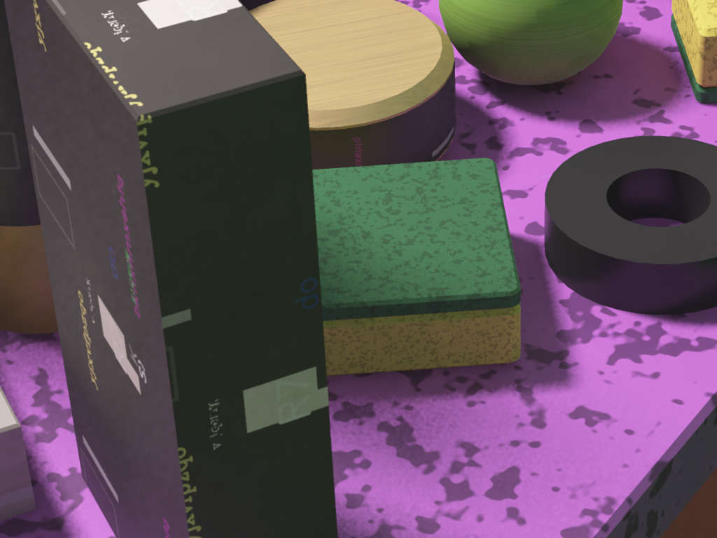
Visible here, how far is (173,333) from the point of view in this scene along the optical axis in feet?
1.481

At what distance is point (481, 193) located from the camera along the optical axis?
0.645 metres

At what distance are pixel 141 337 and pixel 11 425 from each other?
0.342 feet

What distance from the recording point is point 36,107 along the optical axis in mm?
501

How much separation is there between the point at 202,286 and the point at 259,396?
0.117 ft

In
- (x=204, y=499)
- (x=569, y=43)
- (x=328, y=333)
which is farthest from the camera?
(x=569, y=43)

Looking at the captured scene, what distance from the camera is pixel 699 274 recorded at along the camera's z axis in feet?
2.066

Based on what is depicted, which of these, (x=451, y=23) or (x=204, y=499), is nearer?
(x=204, y=499)

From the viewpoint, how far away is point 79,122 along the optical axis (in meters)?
0.465

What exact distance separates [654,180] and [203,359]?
0.251 meters

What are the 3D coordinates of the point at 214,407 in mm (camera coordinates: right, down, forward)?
(-32, 31, 468)

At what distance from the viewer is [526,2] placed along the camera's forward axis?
0.707 meters

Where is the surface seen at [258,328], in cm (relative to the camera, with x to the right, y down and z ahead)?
(-2.2, 1.3, 46.1)

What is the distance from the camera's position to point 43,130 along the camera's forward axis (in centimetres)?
50.3

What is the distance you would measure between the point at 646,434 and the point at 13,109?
200 mm

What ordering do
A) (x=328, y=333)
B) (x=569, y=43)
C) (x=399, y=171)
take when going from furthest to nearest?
(x=569, y=43), (x=399, y=171), (x=328, y=333)

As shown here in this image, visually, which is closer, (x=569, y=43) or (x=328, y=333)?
(x=328, y=333)

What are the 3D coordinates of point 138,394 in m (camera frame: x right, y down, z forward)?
(-0.051, 0.029, 0.490)

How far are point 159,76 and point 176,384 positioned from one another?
0.231 feet

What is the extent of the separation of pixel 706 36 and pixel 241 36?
0.309 meters

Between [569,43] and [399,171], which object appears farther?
[569,43]

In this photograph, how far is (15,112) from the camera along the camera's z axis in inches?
23.50

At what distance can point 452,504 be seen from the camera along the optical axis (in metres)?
0.574
